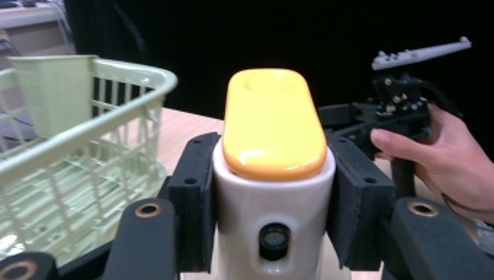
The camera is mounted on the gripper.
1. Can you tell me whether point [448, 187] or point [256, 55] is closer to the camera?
Looks like point [448, 187].
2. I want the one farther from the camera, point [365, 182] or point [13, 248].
Point [13, 248] lies farther out.
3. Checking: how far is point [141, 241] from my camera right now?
That's 0.061 m.
